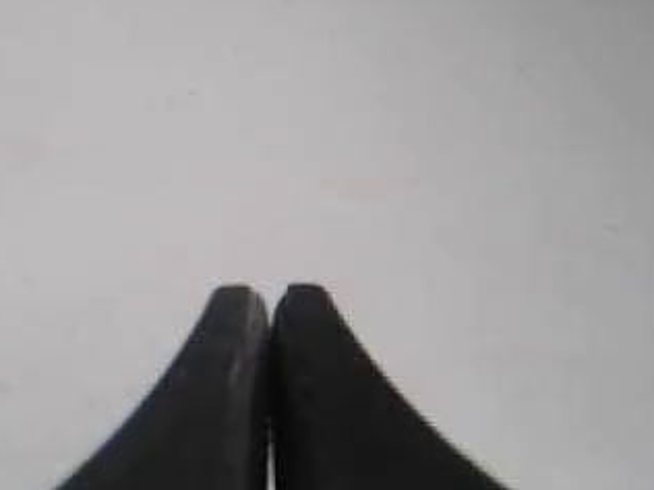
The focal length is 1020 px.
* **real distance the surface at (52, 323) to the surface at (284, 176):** 4.9 inches.
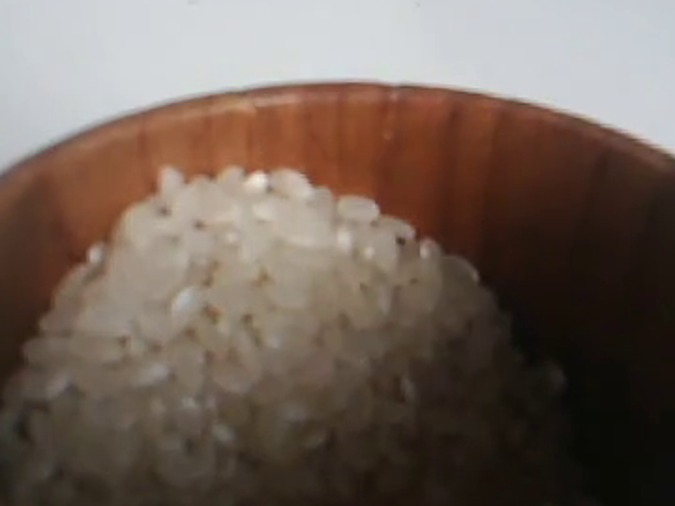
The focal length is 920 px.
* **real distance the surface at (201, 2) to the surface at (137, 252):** 13.1 inches.
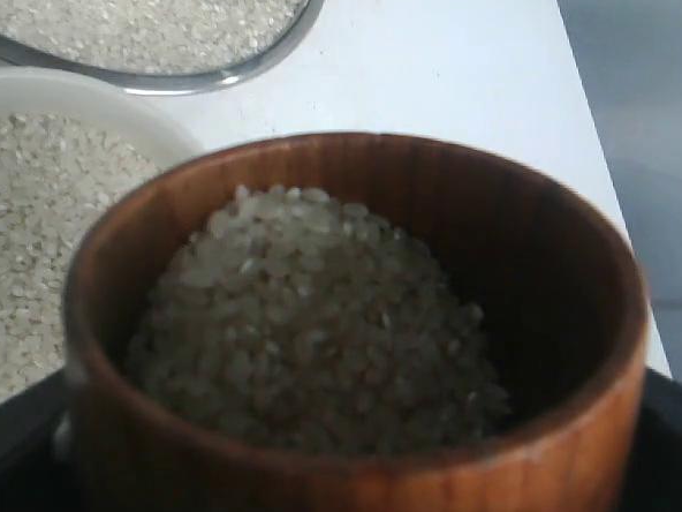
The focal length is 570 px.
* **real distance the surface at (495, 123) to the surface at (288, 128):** 7.1 inches.
